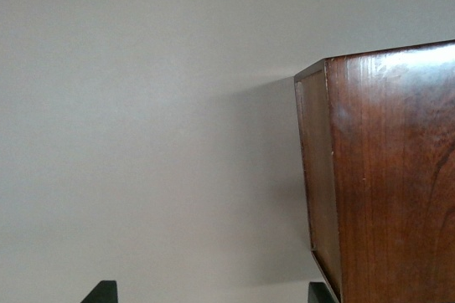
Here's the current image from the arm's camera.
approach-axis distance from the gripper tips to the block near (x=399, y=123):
9.4 in.
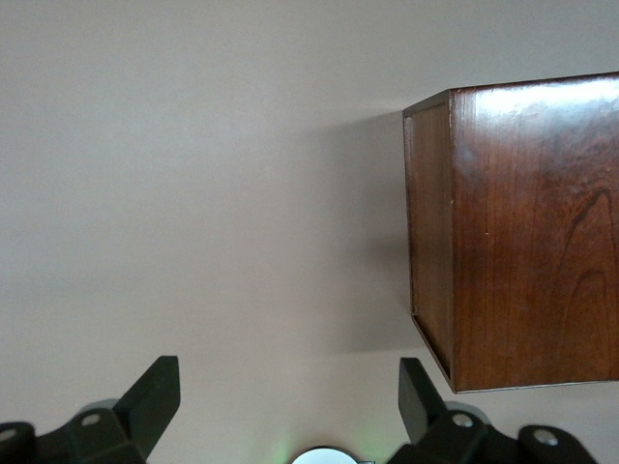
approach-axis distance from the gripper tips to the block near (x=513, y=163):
9.1 in.
